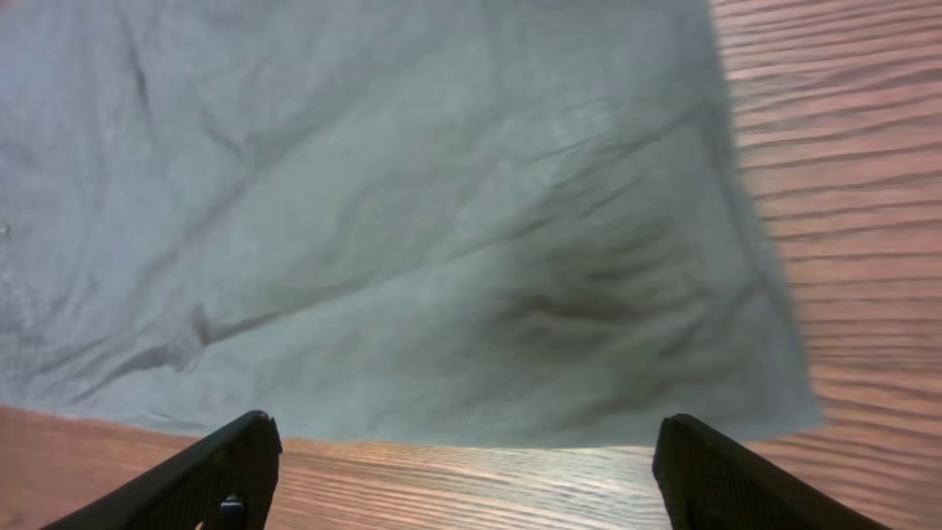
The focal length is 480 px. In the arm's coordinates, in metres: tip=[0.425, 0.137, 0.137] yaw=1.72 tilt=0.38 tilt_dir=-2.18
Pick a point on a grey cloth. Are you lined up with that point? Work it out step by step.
Grey cloth: at (377, 218)
Spot straight below the gripper: (550, 288)
Error right in the image ≈ -0.087 m
Error up in the image ≈ 0.031 m
Image right, in the arm's axes = (cos(yaw), sin(yaw)) = (cos(1.72), sin(1.72)) = (-0.149, 0.989)
Image up, in the arm's axes = (-sin(yaw), cos(yaw)) = (-0.989, -0.149)
Move = error right × image right + error up × image up = -0.087 × (-0.149, 0.989) + 0.031 × (-0.989, -0.149) = (-0.018, -0.091) m
New position = tip + move = (0.425, 0.137) + (-0.018, -0.091) = (0.407, 0.046) m
Length of the move = √((-0.018)² + (-0.091)²) = 0.093 m
Lined up (within 0.02 m)? 0.093 ≥ 0.02, so no
